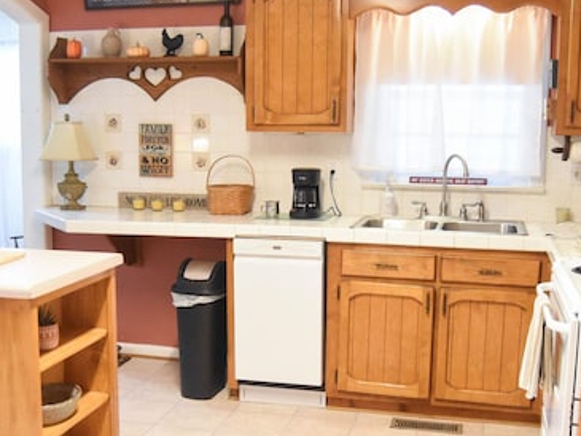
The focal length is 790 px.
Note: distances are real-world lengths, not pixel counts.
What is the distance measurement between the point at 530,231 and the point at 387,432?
119 centimetres

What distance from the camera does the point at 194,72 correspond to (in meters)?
4.55

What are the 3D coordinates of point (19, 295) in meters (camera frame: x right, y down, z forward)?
(-0.82, 0.23, 2.38)

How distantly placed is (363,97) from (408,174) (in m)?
0.48

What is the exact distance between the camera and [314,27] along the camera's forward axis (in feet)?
13.1

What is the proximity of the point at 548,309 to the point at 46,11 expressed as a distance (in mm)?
3448

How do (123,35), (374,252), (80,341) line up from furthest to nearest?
(123,35), (374,252), (80,341)

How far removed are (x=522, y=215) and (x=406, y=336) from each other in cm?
96

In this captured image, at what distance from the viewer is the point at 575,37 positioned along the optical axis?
372cm

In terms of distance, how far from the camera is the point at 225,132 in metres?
4.56

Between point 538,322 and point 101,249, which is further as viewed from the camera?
point 101,249

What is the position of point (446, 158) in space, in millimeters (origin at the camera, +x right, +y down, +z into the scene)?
(830, -317, 4230)

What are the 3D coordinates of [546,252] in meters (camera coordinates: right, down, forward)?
(1.15, 0.15, 3.55)

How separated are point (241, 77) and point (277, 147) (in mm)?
438

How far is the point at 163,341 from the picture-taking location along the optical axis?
188 inches

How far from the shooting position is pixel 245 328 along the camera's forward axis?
3.95 metres

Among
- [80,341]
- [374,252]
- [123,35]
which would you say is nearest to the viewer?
[80,341]

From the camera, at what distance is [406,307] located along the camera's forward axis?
378 centimetres

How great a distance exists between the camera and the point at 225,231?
3931mm

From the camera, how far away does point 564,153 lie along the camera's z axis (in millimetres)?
3994

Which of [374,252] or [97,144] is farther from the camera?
[97,144]

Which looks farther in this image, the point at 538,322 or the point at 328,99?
the point at 328,99

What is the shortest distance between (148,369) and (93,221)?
979 millimetres
